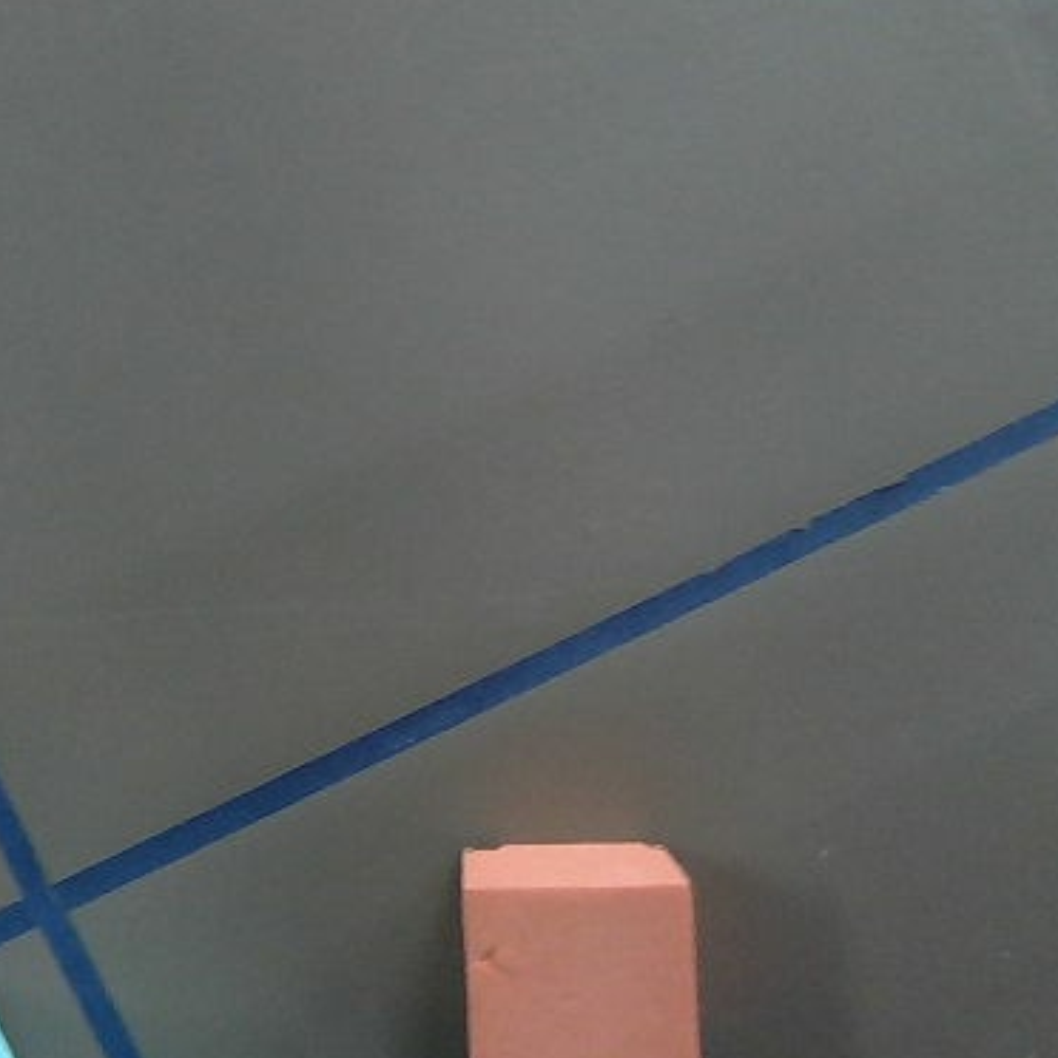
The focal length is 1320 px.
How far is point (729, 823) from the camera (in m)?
0.419
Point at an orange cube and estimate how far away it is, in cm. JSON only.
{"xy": [584, 1011], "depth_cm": 35.8}
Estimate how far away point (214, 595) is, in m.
0.412
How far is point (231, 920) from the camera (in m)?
0.413
